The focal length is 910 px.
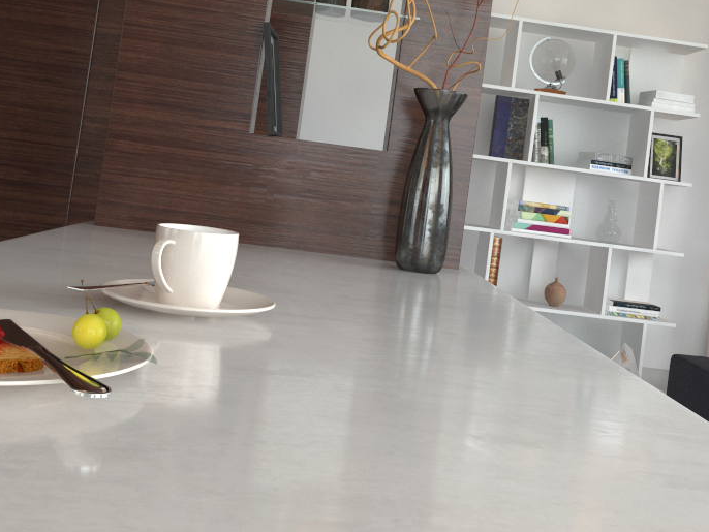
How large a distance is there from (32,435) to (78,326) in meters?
0.16

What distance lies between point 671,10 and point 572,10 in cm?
56

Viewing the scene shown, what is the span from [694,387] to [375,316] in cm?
190

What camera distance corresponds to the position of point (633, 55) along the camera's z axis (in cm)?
475

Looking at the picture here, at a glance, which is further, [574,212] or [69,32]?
[574,212]

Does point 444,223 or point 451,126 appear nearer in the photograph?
point 451,126

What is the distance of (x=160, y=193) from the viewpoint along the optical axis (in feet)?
5.96

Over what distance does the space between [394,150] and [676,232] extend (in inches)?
137

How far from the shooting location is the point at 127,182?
5.94ft

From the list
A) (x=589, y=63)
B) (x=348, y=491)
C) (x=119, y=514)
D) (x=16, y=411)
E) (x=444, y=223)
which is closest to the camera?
(x=119, y=514)

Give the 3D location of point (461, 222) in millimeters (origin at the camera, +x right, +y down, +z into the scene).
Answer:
(217, -88, 1850)

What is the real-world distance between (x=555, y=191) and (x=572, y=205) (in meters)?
0.11

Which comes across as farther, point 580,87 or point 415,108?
point 580,87

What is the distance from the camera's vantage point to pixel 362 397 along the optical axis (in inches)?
27.6

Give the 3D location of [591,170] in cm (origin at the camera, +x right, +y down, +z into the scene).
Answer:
(119, -47, 452)

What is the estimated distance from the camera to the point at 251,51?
70.6 inches

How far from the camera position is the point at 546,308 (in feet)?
15.1

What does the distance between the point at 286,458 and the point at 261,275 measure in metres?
0.83

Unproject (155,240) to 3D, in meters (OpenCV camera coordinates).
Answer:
(-0.20, -0.03, 0.96)

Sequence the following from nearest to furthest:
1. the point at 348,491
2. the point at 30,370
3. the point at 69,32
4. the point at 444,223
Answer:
the point at 348,491, the point at 30,370, the point at 69,32, the point at 444,223

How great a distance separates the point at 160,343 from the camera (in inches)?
31.6

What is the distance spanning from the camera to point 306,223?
1837mm

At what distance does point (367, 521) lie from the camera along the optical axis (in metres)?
0.46
